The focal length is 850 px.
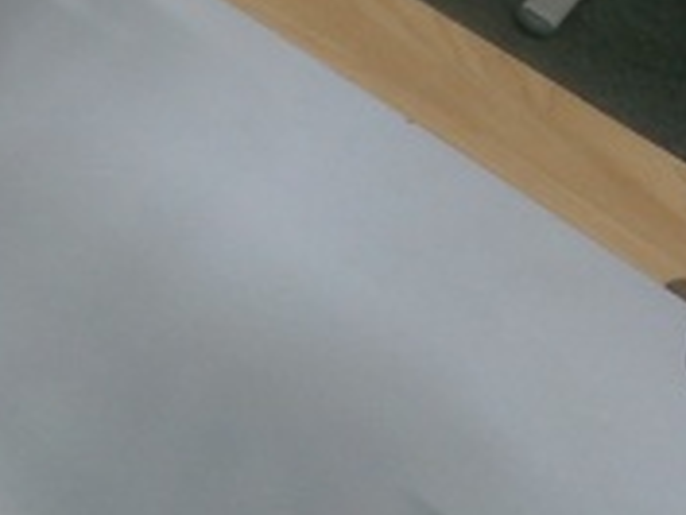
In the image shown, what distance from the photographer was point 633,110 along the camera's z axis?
1.372 m

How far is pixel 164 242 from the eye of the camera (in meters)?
0.302

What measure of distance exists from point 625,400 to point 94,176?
211 mm

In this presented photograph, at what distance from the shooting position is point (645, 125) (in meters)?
1.362

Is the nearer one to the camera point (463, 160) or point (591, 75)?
point (463, 160)

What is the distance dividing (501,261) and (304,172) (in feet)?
0.278

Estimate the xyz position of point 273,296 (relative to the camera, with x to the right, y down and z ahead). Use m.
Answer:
(-0.025, 0.013, 0.303)

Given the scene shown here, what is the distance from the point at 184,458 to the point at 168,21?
190 mm

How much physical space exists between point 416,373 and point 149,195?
116mm

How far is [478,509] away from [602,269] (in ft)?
0.385

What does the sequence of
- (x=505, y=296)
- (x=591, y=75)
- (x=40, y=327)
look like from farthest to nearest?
(x=591, y=75) → (x=505, y=296) → (x=40, y=327)

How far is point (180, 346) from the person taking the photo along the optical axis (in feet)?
0.930

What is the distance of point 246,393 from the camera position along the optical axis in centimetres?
28.2

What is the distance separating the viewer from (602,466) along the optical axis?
30.8 centimetres

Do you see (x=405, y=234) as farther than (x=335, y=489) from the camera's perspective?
Yes

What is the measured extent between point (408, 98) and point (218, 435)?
198 mm

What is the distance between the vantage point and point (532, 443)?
1.000ft

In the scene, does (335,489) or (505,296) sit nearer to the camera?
(335,489)

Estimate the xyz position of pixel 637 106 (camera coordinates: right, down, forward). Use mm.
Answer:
(465, -243, 1381)

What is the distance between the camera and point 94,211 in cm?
29.9

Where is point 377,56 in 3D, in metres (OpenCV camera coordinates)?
(0.017, -0.099, 0.411)

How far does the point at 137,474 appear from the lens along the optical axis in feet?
0.850

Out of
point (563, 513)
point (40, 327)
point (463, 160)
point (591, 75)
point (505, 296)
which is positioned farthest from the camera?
point (591, 75)
